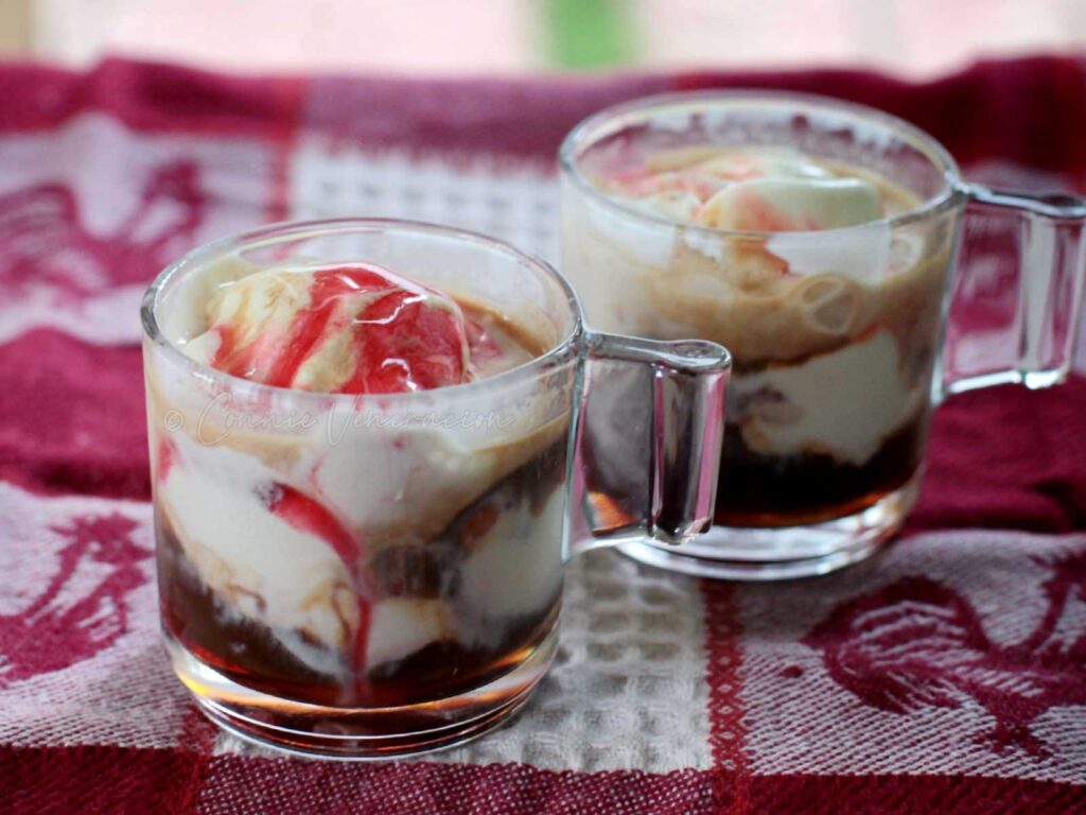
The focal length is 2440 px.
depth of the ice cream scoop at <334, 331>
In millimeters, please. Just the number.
435
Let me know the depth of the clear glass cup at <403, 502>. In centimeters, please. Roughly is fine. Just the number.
42
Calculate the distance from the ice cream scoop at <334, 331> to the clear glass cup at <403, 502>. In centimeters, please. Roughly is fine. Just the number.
3
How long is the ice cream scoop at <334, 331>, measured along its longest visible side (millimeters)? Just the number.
47
